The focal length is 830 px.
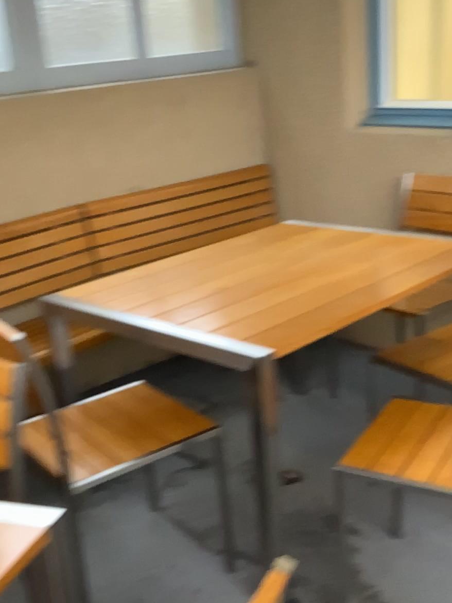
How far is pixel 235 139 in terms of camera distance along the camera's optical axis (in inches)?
161

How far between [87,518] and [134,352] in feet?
4.05

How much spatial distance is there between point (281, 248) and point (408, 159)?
93 cm

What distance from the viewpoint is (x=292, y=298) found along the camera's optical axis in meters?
2.30

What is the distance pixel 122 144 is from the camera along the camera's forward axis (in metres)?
3.66

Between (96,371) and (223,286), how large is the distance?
1.33 metres

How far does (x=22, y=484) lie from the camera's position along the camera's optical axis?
89.0 inches

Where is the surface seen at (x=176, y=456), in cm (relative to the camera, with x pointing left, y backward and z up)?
(18, -305, -57)

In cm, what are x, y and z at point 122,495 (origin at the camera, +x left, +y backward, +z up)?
(35, -279, -66)

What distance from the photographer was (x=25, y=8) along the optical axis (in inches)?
133

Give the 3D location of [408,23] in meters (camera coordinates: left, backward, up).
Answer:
(-0.90, -4.11, 1.36)

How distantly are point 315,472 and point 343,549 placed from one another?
460mm

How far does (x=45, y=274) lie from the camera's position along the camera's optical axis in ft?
11.0

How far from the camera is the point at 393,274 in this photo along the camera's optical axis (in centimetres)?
250

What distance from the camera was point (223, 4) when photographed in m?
4.01

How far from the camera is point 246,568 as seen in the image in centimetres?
237

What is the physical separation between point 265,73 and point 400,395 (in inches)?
80.9
